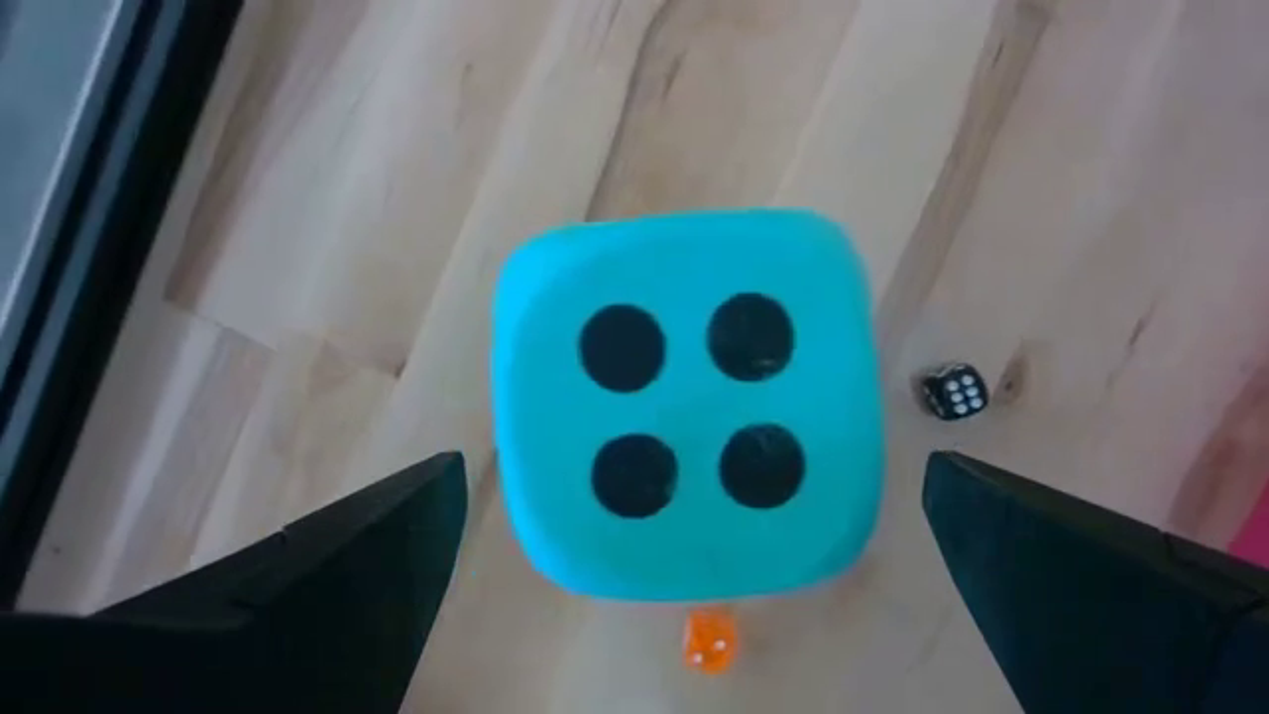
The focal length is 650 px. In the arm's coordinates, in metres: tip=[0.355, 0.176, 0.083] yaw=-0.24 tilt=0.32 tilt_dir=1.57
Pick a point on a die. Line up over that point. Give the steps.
Die: pixel (685, 377)
Spot straight below the gripper: (698, 456)
Error right in the picture ≈ -0.003 m
Error up in the picture ≈ 0.015 m
Picture right, in the arm's axes = (cos(yaw), sin(yaw)) = (cos(-0.24), sin(-0.24)) = (0.971, -0.238)
Picture up, in the arm's axes = (-sin(yaw), cos(yaw)) = (0.238, 0.971)
Move = error right × picture right + error up × picture up = -0.003 × (0.971, -0.238) + 0.015 × (0.238, 0.971) = (0.001, 0.015) m
Target = tip + move = (0.355, 0.176) + (0.001, 0.015) = (0.356, 0.191) m
Distance to move = √(0.001² + 0.015²) = 0.015 m
Already lined up (within 0.02 m)? 0.015 < 0.02, so yes
